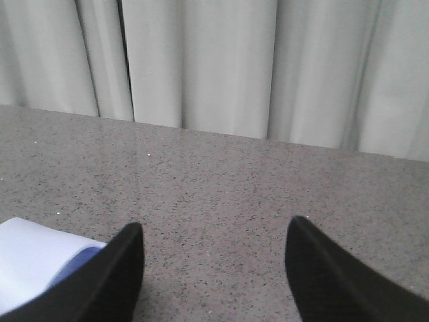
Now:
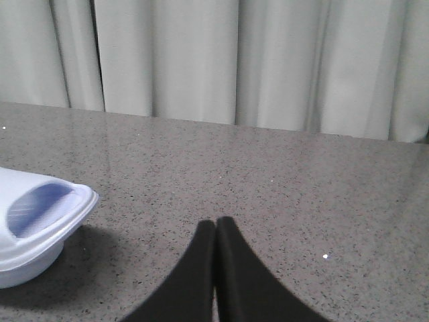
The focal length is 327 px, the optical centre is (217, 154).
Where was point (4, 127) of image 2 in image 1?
[35, 142]
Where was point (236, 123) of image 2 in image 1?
[268, 138]
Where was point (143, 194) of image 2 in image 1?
[173, 231]
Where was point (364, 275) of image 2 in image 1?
out of view
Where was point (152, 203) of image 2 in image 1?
[183, 243]
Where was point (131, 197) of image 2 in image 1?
[162, 235]
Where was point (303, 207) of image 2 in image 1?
hidden
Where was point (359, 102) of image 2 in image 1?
[405, 122]
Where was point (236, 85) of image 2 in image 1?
[270, 99]
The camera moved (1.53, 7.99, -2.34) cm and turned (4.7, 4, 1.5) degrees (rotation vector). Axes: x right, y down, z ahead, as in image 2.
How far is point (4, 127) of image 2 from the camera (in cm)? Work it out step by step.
Match in image 1: (35, 142)
Lens distortion: small
With the camera's turn undone = (35, 142) rotated by (-4.7, -4, -1.5) degrees = (4, 174)
Parallax in y = 174 - 127 = 47 px
Pixels from centre = 174 - 154 = 20 px
Depth = (focal length × move down - pixels from centre × move ahead) / parallax = (327 × 7.99 - 20 × (-2.34)) / 47 = (2612.73 - (-46.8)) / 47 = 2659.53 / 47 = 56.6 cm
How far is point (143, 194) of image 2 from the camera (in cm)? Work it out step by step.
Match in image 1: (173, 231)
Lens distortion: small
With the camera's turn undone = (173, 231) rotated by (-4.7, -4, -1.5) degrees = (151, 263)
Parallax in y = 263 - 194 = 69 px
Pixels from centre = 263 - 154 = 109 px
Depth = (focal length × move down - pixels from centre × move ahead) / parallax = (327 × 7.99 - 109 × (-2.34)) / 69 = (2612.73 - (-255.06)) / 69 = 2867.79 / 69 = 41.6 cm
